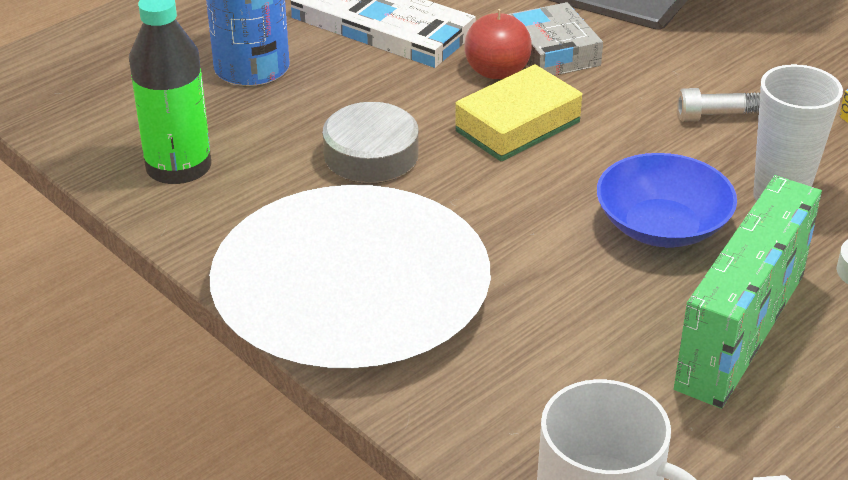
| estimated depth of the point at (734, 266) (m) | 1.0 |
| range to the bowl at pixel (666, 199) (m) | 1.2 |
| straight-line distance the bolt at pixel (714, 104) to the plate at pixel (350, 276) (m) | 0.4 |
